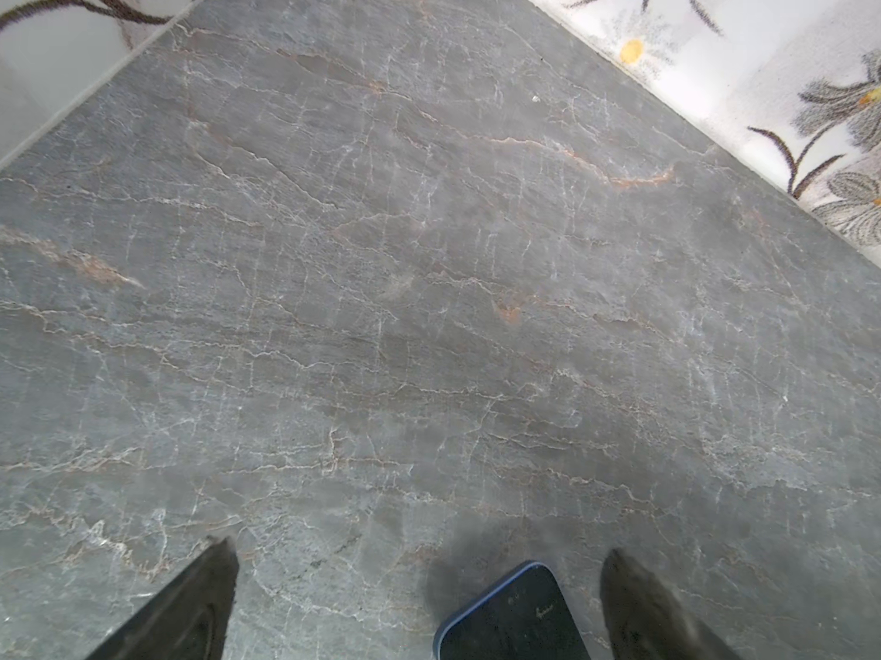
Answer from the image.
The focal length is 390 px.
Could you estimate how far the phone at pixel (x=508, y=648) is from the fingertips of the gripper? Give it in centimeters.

12.9

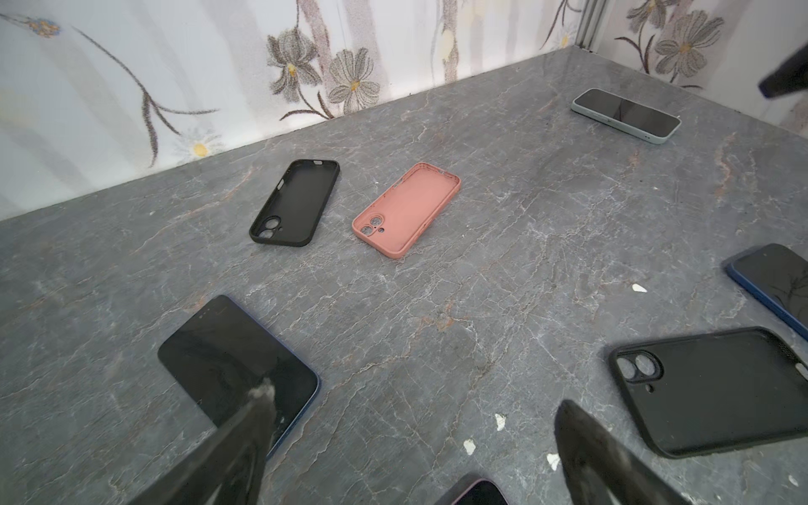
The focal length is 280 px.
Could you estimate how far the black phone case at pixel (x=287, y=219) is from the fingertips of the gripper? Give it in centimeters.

31.6

